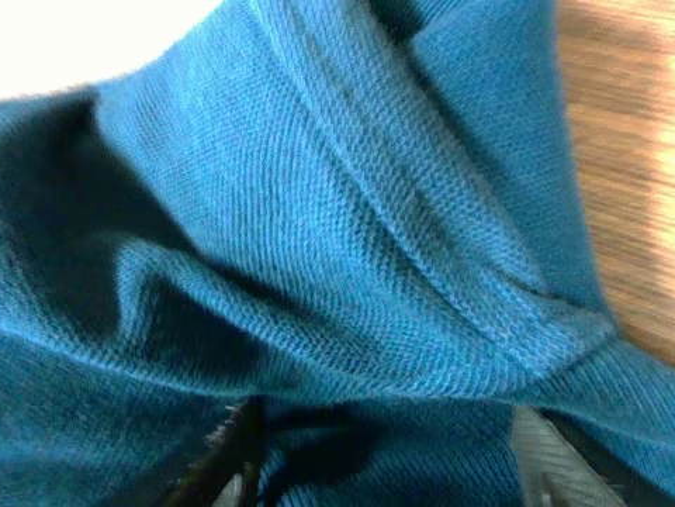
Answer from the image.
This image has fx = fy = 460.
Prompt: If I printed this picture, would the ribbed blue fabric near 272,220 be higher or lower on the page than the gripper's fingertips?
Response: Higher.

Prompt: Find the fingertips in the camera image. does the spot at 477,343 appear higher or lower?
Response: Higher.

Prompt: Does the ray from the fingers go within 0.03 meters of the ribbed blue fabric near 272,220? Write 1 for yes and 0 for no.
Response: 0

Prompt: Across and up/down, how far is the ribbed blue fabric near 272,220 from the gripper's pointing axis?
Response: 24 millimeters left / 41 millimeters up.

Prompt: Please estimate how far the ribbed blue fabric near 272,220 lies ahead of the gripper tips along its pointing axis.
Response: About 9 millimeters.

